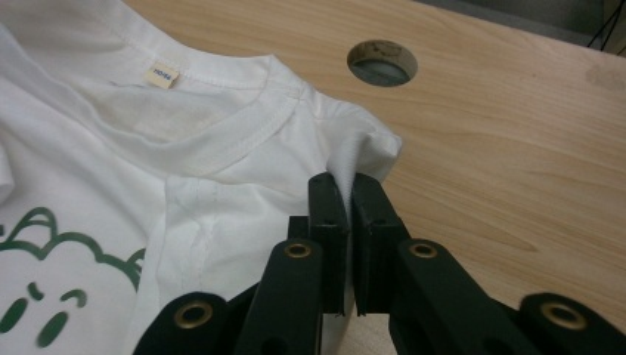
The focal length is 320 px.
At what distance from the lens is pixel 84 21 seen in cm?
21.7

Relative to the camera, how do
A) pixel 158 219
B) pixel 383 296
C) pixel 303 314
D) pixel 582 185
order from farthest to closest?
1. pixel 582 185
2. pixel 158 219
3. pixel 383 296
4. pixel 303 314

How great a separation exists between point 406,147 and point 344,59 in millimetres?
82

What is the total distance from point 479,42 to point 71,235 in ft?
0.932

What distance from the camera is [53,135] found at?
0.556 feet

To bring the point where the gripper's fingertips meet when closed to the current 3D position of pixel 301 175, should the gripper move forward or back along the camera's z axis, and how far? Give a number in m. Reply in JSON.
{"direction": "forward", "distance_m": 0.040}

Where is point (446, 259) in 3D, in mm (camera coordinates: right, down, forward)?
(28, 17, 66)

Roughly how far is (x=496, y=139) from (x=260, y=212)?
148mm

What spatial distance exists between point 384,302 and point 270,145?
110 mm

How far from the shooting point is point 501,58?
23.0 cm

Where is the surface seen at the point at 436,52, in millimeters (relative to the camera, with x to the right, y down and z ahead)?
(90, -90, 232)

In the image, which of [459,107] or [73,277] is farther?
[459,107]

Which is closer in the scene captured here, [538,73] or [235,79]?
[235,79]

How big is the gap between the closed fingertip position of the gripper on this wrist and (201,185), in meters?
0.075

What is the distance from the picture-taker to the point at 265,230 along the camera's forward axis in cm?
13.3

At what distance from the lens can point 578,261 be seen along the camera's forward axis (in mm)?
155

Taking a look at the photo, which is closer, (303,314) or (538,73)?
(303,314)

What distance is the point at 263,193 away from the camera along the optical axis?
146 mm

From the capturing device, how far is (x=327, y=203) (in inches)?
3.29

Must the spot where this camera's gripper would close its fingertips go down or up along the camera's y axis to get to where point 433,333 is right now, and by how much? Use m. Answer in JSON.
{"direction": "down", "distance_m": 0.019}

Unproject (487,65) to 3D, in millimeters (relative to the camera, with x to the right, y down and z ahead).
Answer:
(124, -79, 226)

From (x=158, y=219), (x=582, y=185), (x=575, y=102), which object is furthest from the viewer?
(x=575, y=102)

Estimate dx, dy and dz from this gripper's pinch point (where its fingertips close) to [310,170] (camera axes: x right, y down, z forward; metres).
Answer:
(-0.010, -0.009, 0.039)

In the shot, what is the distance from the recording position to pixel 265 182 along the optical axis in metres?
0.159

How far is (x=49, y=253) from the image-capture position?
14.1 centimetres

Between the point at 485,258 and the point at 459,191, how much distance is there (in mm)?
37

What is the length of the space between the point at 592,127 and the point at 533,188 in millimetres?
69
